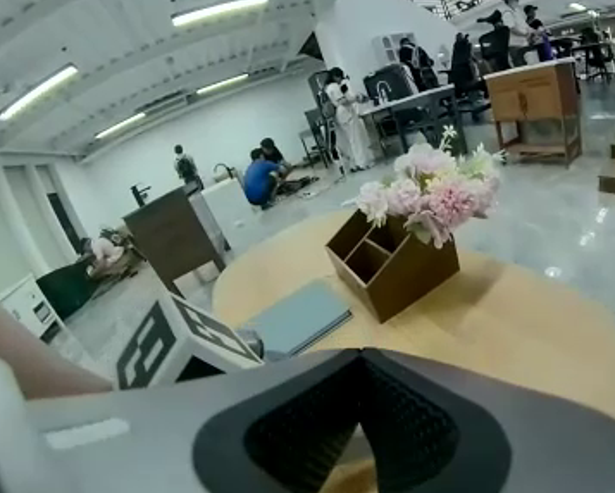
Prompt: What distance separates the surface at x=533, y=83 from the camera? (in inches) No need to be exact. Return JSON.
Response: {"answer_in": 42}

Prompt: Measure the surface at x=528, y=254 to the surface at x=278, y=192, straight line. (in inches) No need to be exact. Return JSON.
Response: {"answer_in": 142}

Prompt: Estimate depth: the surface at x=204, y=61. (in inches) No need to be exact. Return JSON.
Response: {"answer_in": 164}

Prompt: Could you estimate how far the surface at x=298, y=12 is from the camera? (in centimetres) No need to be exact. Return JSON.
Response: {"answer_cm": 321}

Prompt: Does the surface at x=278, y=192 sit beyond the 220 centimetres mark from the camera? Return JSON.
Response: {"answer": true}

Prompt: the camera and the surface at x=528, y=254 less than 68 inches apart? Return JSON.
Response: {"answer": true}

